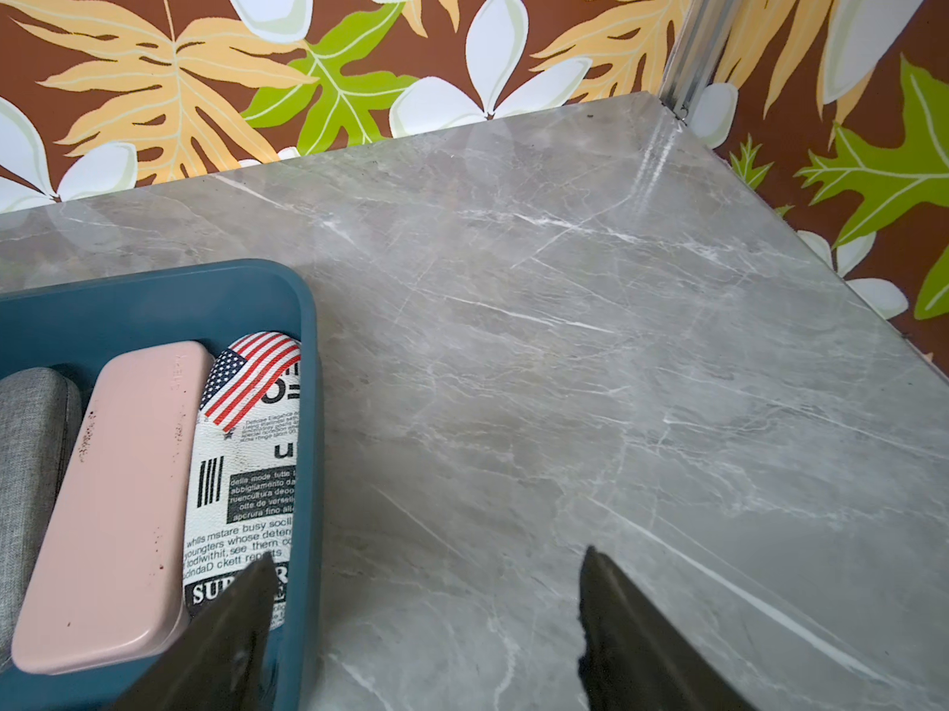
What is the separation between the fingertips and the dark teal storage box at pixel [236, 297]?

approx 21.5 centimetres

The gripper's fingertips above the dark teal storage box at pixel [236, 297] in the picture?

no

